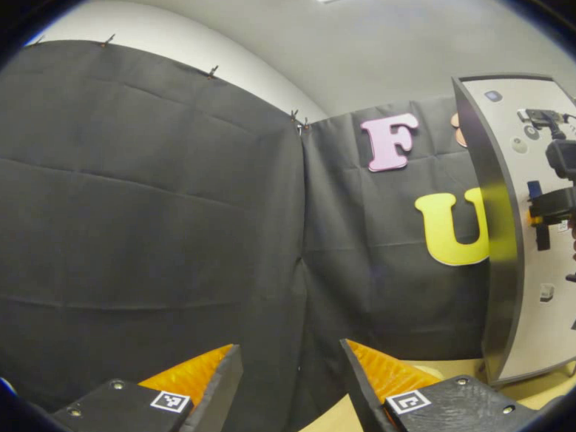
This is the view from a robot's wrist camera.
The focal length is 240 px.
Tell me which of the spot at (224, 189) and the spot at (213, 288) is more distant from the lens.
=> spot at (224, 189)
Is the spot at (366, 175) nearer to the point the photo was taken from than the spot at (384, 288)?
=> Nope.
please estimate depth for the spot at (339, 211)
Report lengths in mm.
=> 1085
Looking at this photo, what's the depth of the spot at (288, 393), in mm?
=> 784
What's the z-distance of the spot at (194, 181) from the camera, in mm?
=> 752
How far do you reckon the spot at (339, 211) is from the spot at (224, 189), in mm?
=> 539
